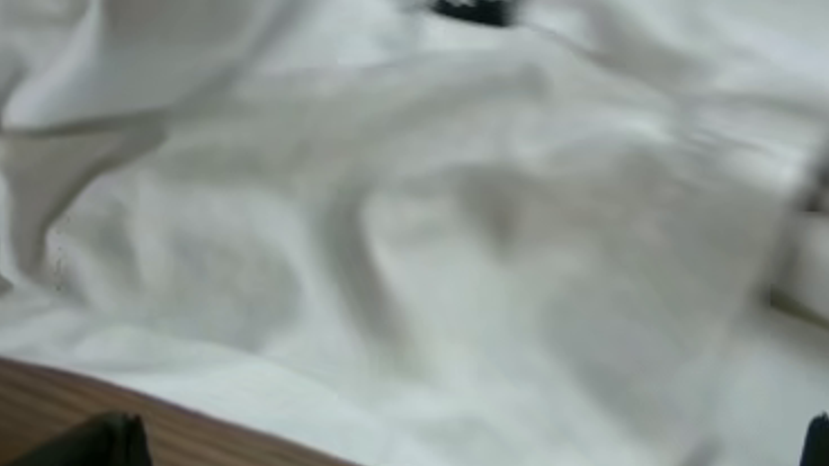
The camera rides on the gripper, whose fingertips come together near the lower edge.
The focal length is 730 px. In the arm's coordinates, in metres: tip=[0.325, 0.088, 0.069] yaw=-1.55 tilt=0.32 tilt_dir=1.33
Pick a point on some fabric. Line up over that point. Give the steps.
Fabric: at (519, 255)
Spot straight below the gripper: (584, 221)
Gap right in the image ≈ -0.014 m
Gap up in the image ≈ -0.011 m
Image right, in the arm's axes = (cos(yaw), sin(yaw)) = (cos(-1.55), sin(-1.55)) = (0.021, -1.000)
Image up, in the arm's axes = (-sin(yaw), cos(yaw)) = (1.000, 0.021)
Move = gap right * image right + gap up * image up = -0.014 * (0.021, -1.000) + (-0.011) * (1.000, 0.021) = (-0.011, 0.014) m
New position = tip + move = (0.325, 0.088) + (-0.011, 0.014) = (0.314, 0.102) m
Length of the move = sqrt((-0.011)^2 + 0.014^2) = 0.018 m
Already lined up (within 0.02 m)? 0.018 < 0.02, so yes
